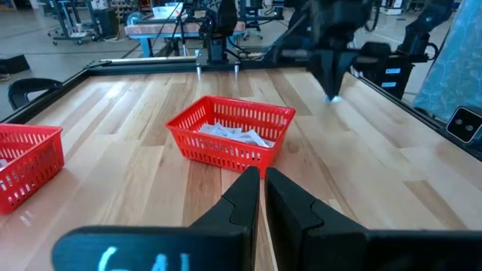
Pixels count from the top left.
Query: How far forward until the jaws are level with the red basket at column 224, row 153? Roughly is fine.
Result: 7 in in the pointing direction.
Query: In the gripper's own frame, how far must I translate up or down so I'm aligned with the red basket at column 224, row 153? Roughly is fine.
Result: Go 3 in down.
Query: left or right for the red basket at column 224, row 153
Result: That's left.
